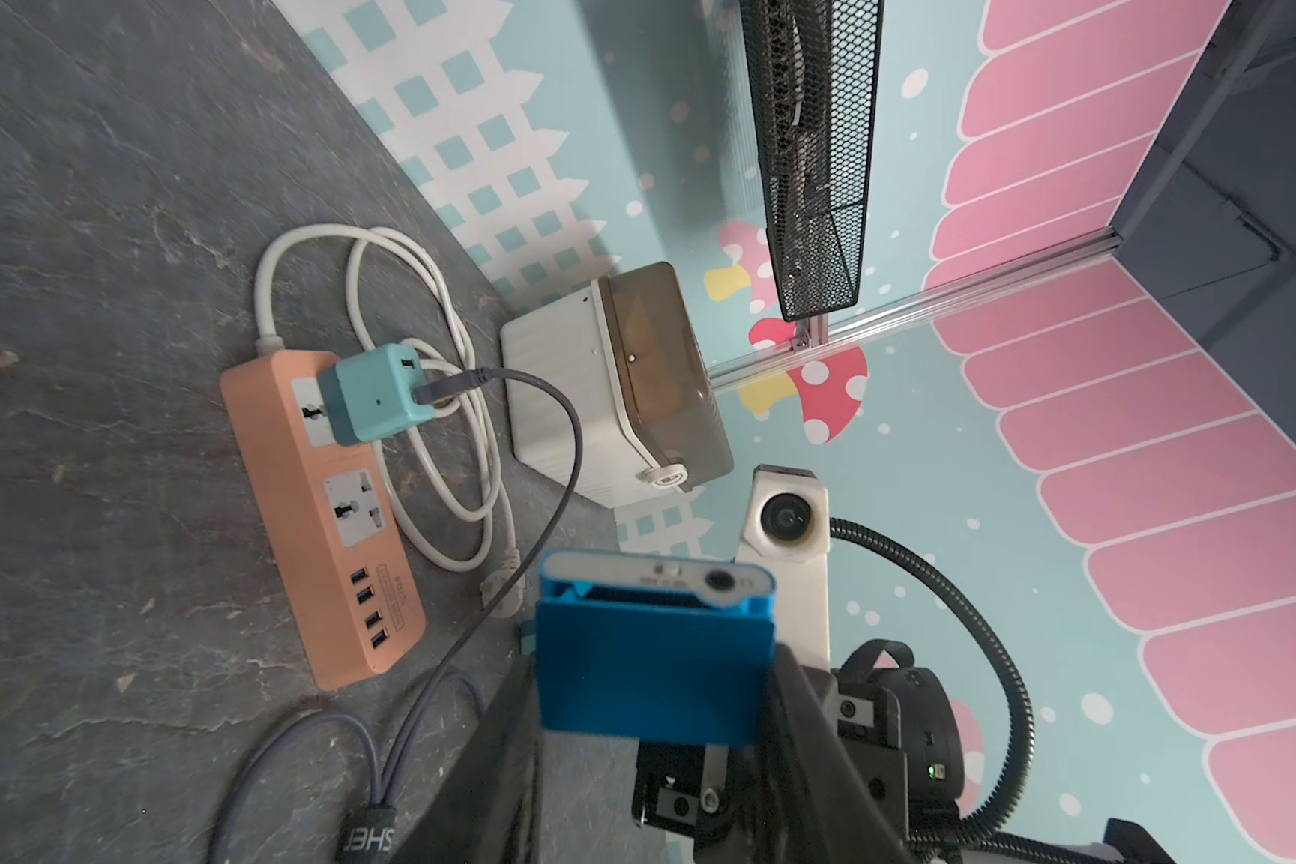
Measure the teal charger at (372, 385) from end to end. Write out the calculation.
Real span ≈ 4.2 cm
Opposite edges: (363, 353), (388, 436)
Span in pixels = √((388 − 363)² + (436 − 353)²) = 87 px
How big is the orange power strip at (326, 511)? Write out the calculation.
Real span ≈ 15.4 cm
Opposite edges: (275, 353), (378, 673)
Span in pixels = √((378 − 275)² + (673 − 353)²) = 336 px
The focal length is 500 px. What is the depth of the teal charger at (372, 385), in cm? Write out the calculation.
Depth = focal length × real span / span in pixels = 500 × 4.2 / 87 = 24.1 cm
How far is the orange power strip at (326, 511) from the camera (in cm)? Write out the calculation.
Depth = focal length × real span / span in pixels = 500 × 15.4 / 336 = 22.9 cm
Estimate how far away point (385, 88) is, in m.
0.472
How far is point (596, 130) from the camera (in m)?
0.549
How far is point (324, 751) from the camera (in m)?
0.238
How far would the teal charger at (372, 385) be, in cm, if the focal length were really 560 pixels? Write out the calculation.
Depth = focal length × real span / span in pixels = 560 × 4.2 / 87 = 27.0 cm
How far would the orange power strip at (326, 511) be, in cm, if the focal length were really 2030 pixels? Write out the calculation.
Depth = focal length × real span / span in pixels = 2030 × 15.4 / 336 = 93.0 cm
